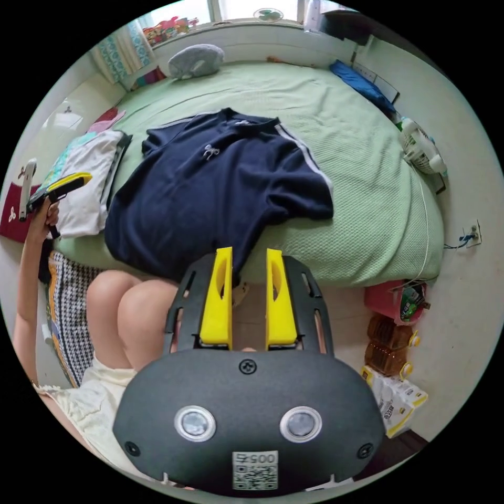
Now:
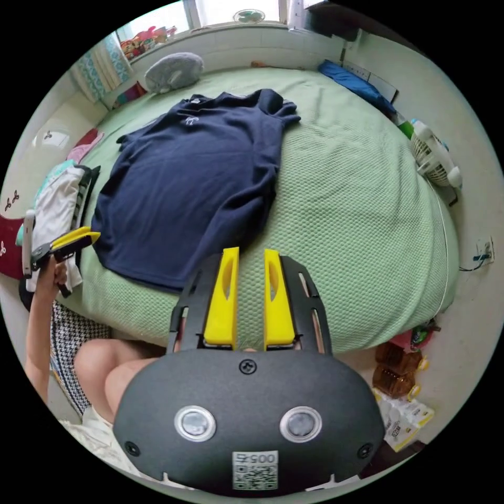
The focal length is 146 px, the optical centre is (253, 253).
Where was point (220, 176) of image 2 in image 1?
[246, 144]
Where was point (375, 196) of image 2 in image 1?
[358, 167]
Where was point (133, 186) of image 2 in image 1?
[171, 148]
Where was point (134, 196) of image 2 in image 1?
[173, 155]
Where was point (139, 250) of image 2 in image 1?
[179, 189]
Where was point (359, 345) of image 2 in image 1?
[349, 275]
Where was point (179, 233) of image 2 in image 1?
[216, 177]
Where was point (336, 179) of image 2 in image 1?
[328, 153]
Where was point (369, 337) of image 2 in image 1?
[357, 269]
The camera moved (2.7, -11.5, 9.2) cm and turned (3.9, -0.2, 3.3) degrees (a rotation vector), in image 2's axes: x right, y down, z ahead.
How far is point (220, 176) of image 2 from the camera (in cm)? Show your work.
Match in image 1: (246, 144)
Lens distortion: too large to triangulate
Depth ≈ 23.5 cm
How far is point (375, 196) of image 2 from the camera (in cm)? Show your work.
Match in image 1: (358, 167)
Lens distortion: too large to triangulate
Depth ≈ 21.8 cm
